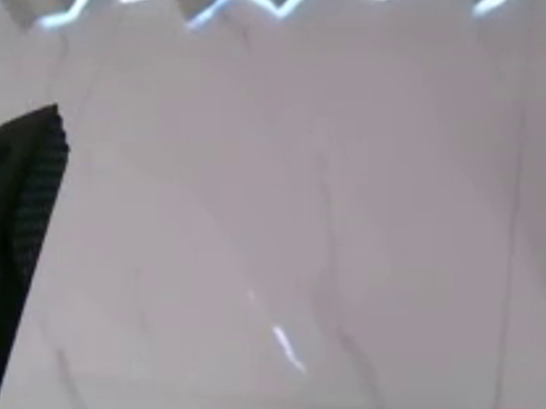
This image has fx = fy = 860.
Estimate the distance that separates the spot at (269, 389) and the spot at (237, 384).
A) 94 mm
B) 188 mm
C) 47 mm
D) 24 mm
C
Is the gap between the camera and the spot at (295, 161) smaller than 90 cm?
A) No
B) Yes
A
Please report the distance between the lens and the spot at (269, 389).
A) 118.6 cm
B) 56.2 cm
A
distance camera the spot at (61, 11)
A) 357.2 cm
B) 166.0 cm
B
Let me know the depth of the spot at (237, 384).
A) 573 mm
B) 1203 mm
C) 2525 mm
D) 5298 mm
B
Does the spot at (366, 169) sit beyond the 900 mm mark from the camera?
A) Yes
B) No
A
